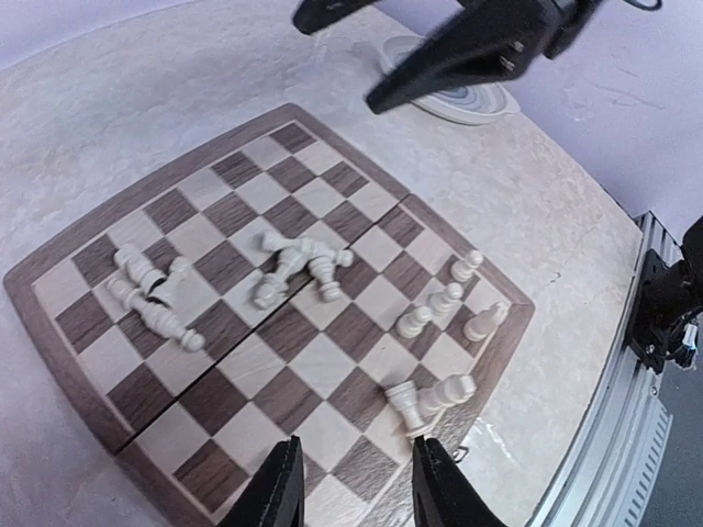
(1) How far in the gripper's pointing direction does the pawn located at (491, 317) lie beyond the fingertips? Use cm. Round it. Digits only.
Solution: 14
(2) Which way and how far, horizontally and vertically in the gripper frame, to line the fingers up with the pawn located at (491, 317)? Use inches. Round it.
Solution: 3 right, 2 down
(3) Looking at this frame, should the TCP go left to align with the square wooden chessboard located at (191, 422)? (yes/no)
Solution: yes
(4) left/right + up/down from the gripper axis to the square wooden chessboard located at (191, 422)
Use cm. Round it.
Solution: 9 left, 7 down
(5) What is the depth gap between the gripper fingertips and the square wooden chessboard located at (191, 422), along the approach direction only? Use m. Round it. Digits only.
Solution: 0.07
